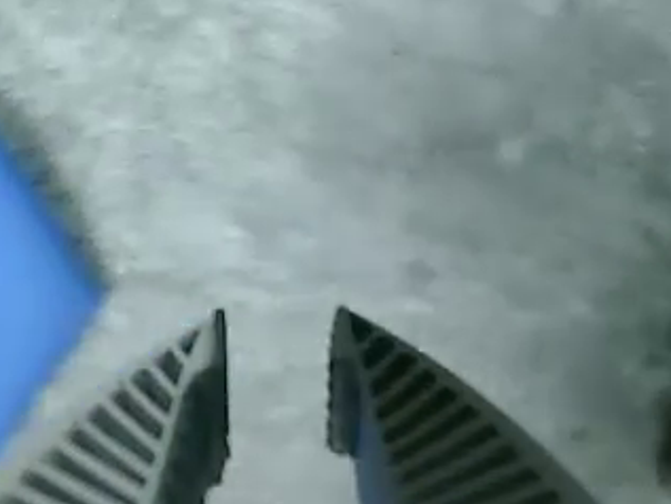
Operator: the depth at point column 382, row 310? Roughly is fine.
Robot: 0.19 meters
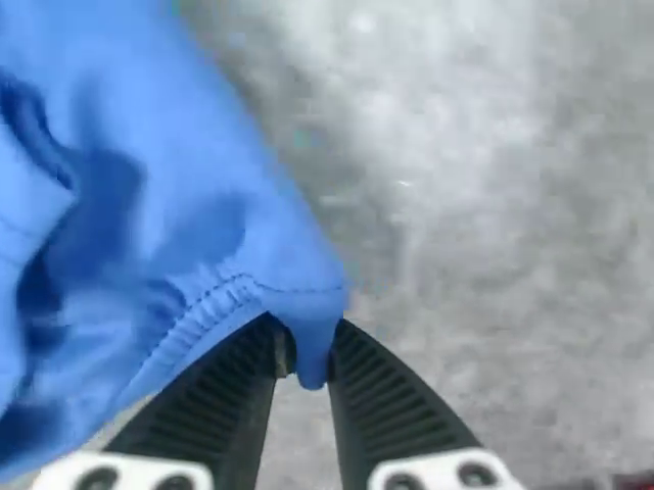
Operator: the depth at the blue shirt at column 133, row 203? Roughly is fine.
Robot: 0.12 meters
